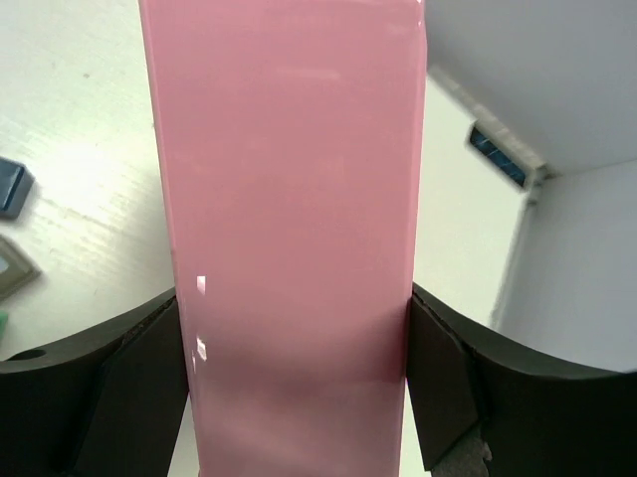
[request] Estimate, in the real 3D scene, the distance from pixel (476,235) to pixel (240,170). [cm] A rough figure will do. Just the number.
[reply] 39
[request] need distance pixel (59,47) to pixel (114,341)
[cm] A rough figure will do. Just the number.
[reply] 28
[request] Tell me how far into the scene pixel (100,255) sits, measured from the camera. [cm] A rough figure will do. Just the number.
[reply] 27
[request] If I drew a straight line from pixel (406,172) to pixel (100,255), how long would it be? [cm] A rough figure will do. Just the number.
[reply] 24
